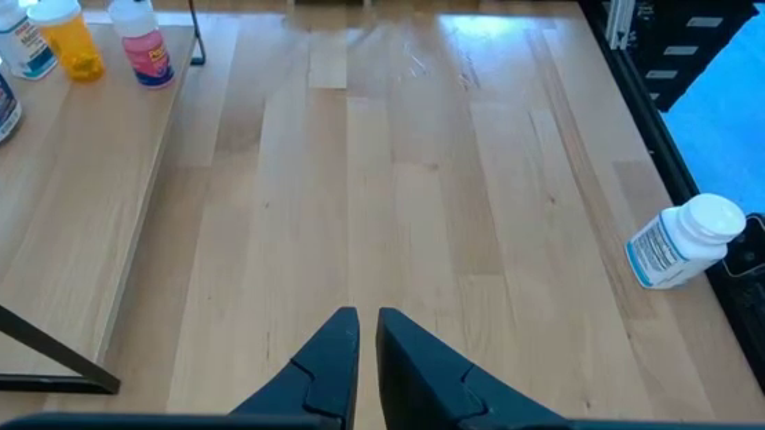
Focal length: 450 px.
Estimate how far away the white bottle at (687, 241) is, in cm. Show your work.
Physical size ~ 5.8 cm
Opposite edges: (670, 209), (704, 272)
Apparent size = sqrt((704 - 670)**2 + (272 - 209)**2) = 72 px
Depth = focal length * physical size / apparent size = 450 * 5.8 / 72 = 36.2 cm
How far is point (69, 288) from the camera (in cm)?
35.2
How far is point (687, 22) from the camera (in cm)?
61.0
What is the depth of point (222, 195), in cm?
46.2
